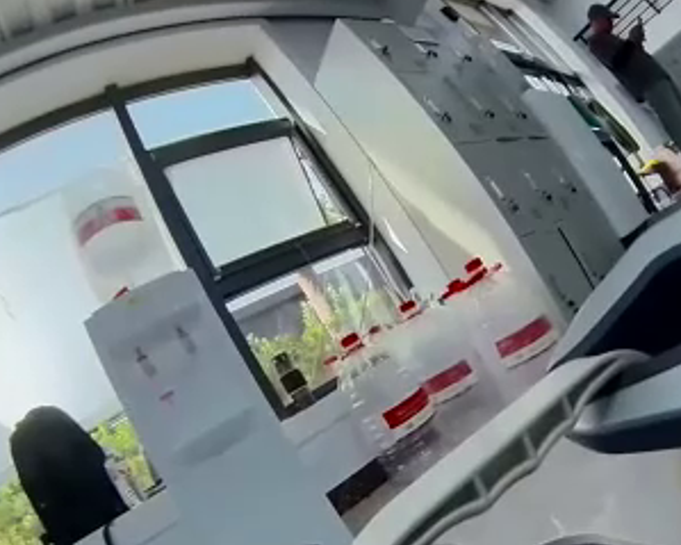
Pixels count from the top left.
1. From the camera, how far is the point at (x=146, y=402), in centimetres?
68.8 centimetres
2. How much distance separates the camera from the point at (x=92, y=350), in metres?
1.280 metres
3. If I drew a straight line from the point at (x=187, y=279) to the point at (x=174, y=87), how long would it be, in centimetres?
188.2 centimetres
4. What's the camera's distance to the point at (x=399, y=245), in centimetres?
181.2 centimetres
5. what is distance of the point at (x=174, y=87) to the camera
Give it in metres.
2.114 metres
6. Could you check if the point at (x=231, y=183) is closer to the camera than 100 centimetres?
no
